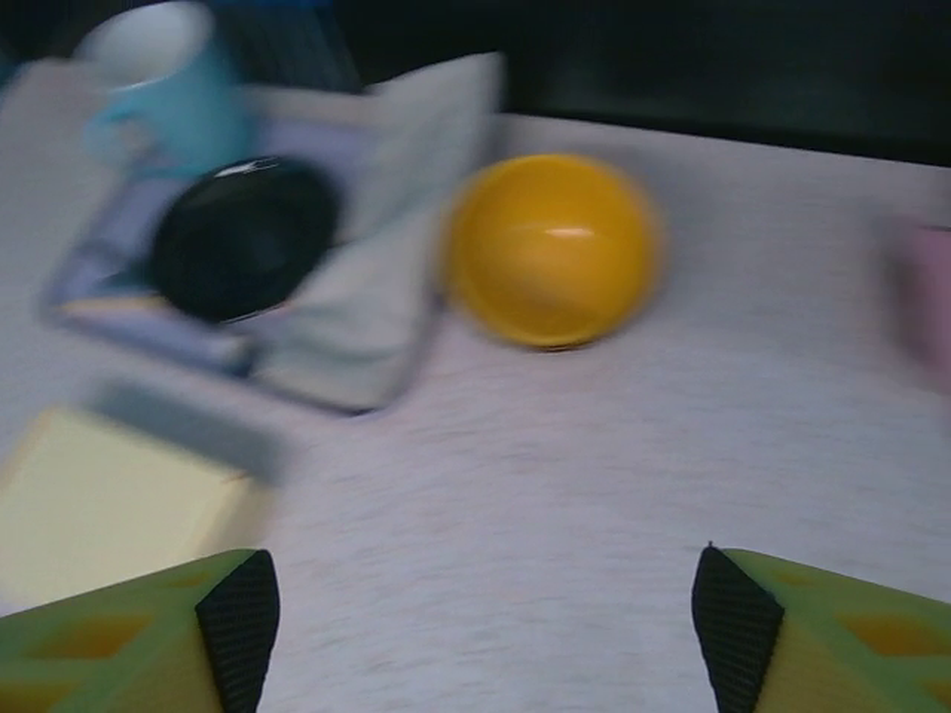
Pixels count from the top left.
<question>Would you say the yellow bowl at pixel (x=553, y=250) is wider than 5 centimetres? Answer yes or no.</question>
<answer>yes</answer>
